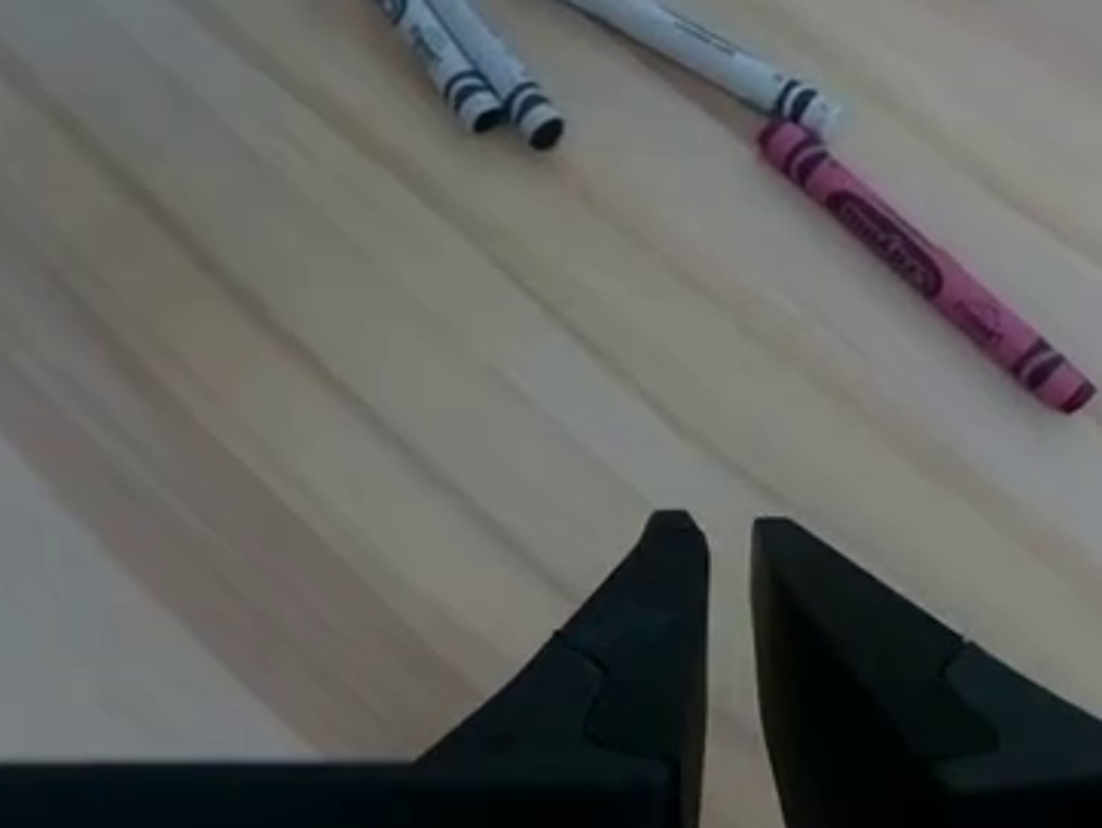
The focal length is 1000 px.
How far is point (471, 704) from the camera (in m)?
0.172
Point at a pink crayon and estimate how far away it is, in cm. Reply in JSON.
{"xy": [798, 157], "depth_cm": 20.3}
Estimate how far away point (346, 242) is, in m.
0.200
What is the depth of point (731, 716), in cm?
17.2
